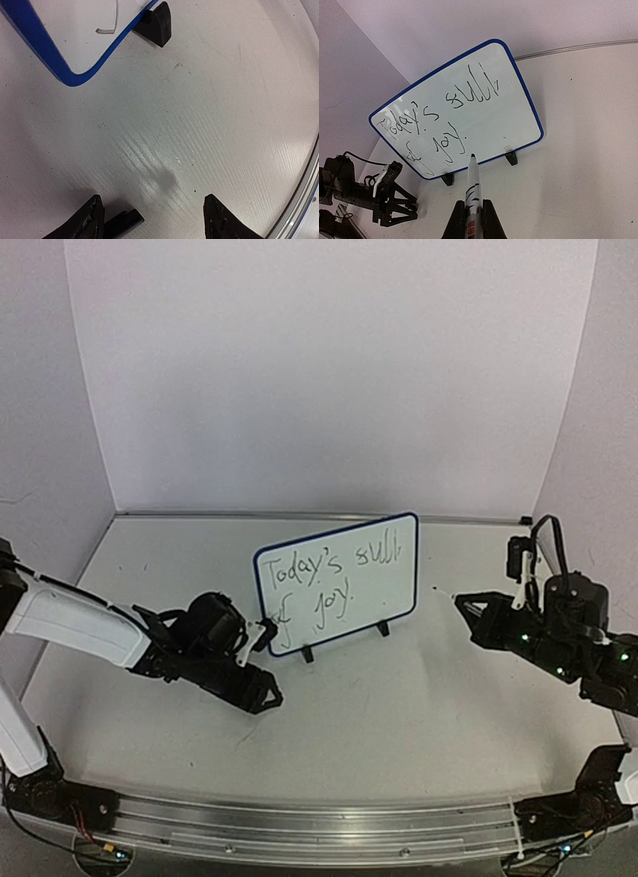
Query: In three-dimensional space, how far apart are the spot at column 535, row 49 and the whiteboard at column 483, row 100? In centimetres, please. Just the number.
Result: 40.0
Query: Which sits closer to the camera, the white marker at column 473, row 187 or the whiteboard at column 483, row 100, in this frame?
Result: white marker
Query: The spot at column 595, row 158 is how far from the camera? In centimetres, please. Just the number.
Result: 25.3
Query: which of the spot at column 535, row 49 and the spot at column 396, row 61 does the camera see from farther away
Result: spot at column 396, row 61
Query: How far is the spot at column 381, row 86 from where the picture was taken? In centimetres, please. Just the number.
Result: 79.4
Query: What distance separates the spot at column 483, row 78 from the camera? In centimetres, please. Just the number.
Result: 25.3
